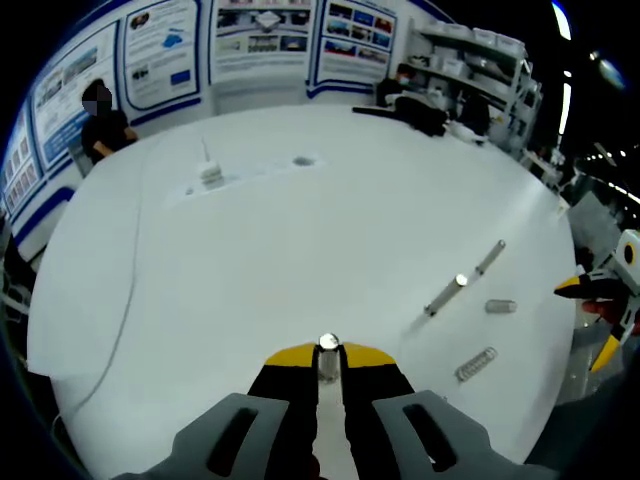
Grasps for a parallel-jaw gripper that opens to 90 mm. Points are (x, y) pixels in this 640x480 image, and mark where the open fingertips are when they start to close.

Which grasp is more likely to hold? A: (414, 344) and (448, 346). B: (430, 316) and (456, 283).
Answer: B

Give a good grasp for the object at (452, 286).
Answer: [[441, 284], [445, 313]]

